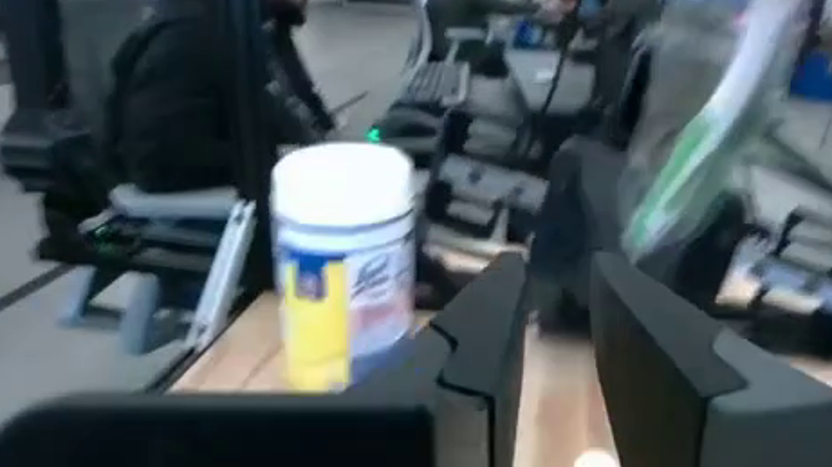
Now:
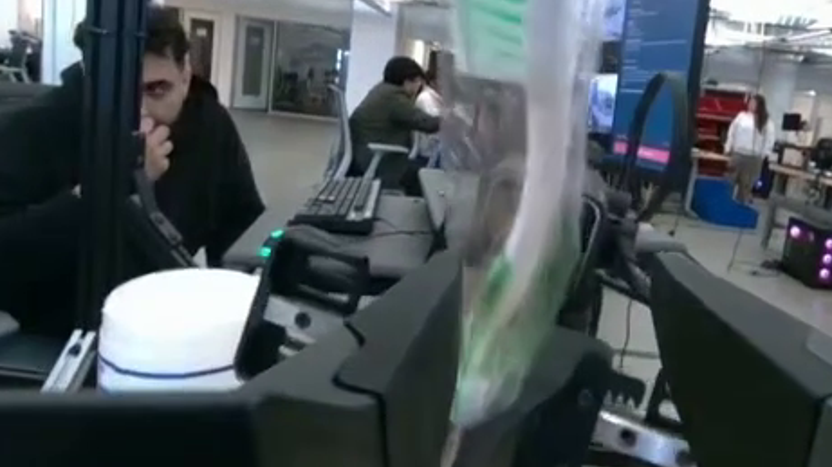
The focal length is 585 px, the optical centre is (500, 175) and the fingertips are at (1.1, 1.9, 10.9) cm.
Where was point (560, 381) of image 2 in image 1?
[707, 224]
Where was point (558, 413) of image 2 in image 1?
[703, 250]
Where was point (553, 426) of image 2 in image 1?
[699, 259]
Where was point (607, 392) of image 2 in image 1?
[741, 236]
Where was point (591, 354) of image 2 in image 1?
[731, 204]
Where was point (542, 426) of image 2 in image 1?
[692, 257]
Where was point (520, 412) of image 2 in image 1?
[686, 243]
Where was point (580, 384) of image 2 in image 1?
[722, 227]
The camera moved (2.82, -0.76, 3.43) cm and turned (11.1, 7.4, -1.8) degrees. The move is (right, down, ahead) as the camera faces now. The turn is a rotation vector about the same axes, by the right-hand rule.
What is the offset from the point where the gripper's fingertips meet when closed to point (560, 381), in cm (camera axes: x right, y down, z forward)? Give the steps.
Same point in image 1: (707, 224)
Lens distortion: small
Without the rotation = (707, 224) rotated by (-11.1, -7.4, 1.8) degrees = (628, 343)
Disparity in x = 628 - 560 = 68 px
Pixels from centre = 628 - 500 = 128 px
Depth = (focal length × move right - pixels from centre × move ahead) / disparity = (585 × 2.82 - 128 × 3.43) / 68 = (1649.7 - 439.04) / 68 = 1210.66 / 68 = 17.8 cm
Right of the camera = (x - centre x) × depth / focal length = (560 - 500) × 17.8 / 585 = 1.8 cm
Down from the camera = (y - centre y) × depth / focal length = (381 - 175) × 17.8 / 585 = 6.3 cm
Offset = (right, down, depth) - fingertips = (1.8, 6.3, 17.8) - (1.1, 1.9, 10.9) = (0.7, 4.4, 6.9) cm
Is that point where the fingertips would close? no
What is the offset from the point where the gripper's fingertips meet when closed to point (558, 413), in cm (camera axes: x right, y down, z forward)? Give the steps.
Same point in image 1: (703, 250)
Lens distortion: small
Without the rotation = (703, 250) rotated by (-11.1, -7.4, 1.8) degrees = (624, 370)
Disparity in x = 624 - 558 = 66 px
Pixels from centre = 624 - 500 = 124 px
Depth = (focal length × move right - pixels from centre × move ahead) / disparity = (585 × 2.82 - 124 × 3.43) / 66 = (1649.7 - 425.32) / 66 = 1224.38 / 66 = 18.6 cm
Right of the camera = (x - centre x) × depth / focal length = (558 - 500) × 18.6 / 585 = 1.8 cm
Down from the camera = (y - centre y) × depth / focal length = (413 - 175) × 18.6 / 585 = 7.6 cm
Offset = (right, down, depth) - fingertips = (1.8, 7.6, 18.6) - (1.1, 1.9, 10.9) = (0.7, 5.7, 7.7) cm
Is that point where the fingertips would close? no
